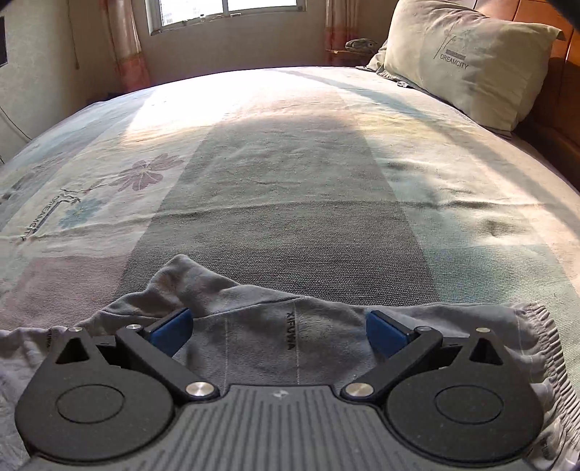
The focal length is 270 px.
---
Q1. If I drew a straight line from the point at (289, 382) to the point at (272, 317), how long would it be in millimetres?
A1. 37

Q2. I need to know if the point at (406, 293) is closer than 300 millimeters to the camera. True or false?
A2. true

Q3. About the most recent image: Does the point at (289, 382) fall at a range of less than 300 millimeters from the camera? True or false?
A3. true

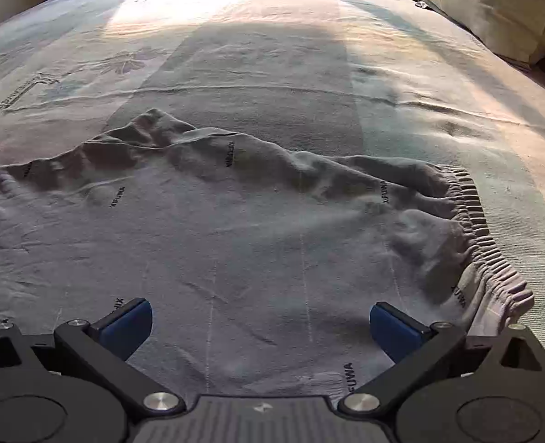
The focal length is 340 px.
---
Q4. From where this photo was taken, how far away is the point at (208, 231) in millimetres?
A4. 203

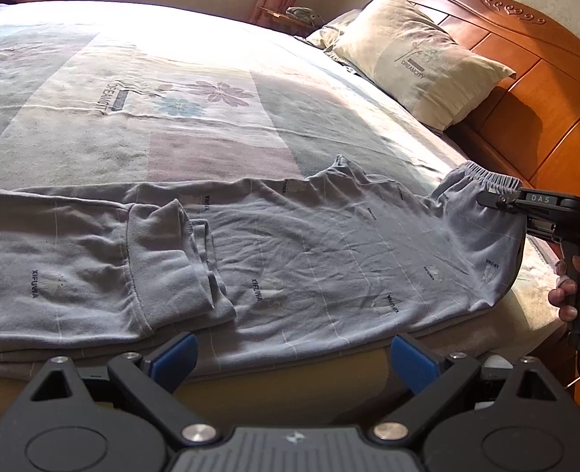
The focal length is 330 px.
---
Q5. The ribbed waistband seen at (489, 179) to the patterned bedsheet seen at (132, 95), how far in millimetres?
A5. 462

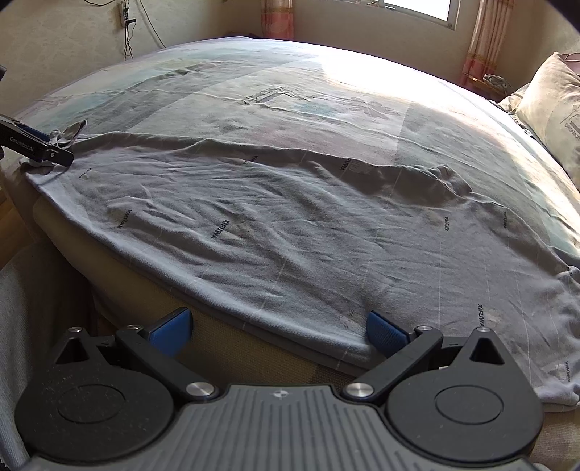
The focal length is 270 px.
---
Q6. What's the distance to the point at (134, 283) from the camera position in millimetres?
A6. 160

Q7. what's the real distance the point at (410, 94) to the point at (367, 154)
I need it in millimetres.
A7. 428

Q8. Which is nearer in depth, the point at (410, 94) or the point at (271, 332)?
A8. point at (271, 332)

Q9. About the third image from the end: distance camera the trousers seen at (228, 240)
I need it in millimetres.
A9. 199

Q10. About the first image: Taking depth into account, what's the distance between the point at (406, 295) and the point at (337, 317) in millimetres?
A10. 57

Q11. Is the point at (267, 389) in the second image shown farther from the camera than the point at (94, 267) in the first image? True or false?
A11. false

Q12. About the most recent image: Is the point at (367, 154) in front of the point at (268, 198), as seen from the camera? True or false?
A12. false

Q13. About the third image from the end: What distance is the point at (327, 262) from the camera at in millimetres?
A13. 188

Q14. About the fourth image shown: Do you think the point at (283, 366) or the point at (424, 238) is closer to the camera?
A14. point at (283, 366)

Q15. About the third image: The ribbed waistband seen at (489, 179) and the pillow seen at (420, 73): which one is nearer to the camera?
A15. ribbed waistband

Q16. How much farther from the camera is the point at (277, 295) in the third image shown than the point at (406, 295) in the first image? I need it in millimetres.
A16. 61

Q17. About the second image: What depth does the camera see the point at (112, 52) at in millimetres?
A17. 449

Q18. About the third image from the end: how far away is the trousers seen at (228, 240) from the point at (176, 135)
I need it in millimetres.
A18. 112

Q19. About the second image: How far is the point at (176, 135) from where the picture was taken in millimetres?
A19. 259

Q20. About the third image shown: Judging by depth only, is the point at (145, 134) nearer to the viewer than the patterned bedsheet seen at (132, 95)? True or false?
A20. true

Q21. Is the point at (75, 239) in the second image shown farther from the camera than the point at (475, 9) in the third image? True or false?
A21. false

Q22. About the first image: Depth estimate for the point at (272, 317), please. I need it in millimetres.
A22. 147

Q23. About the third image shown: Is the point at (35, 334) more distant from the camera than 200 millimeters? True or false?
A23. false

